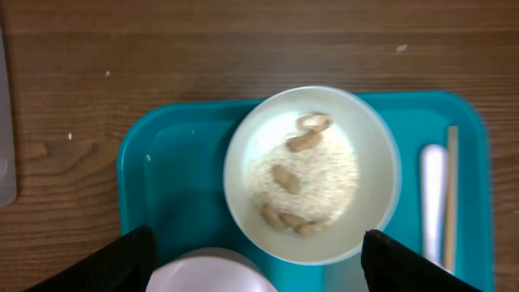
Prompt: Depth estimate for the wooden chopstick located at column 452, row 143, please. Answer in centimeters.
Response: 22.8 cm

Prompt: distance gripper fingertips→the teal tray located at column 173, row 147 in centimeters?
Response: 14.2 cm

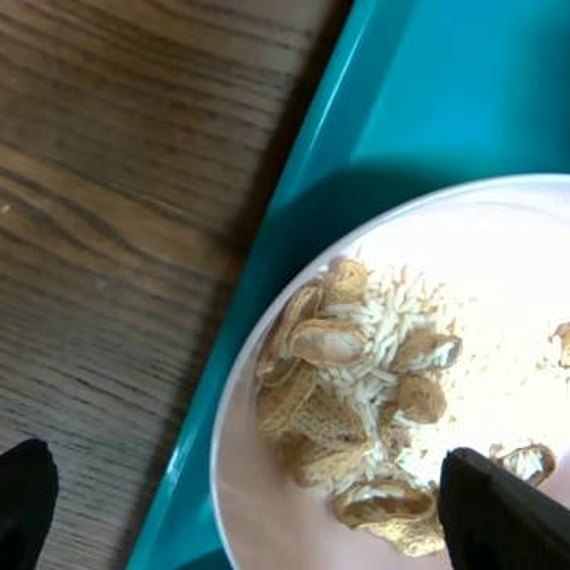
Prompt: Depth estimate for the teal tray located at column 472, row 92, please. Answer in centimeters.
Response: 13.0 cm

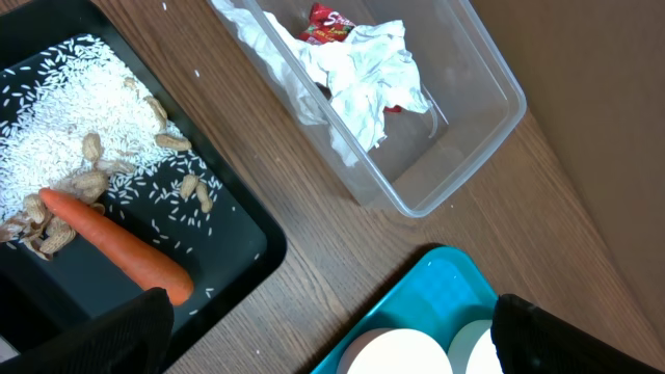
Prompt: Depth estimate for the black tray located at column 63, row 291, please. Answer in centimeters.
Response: 26.5 cm

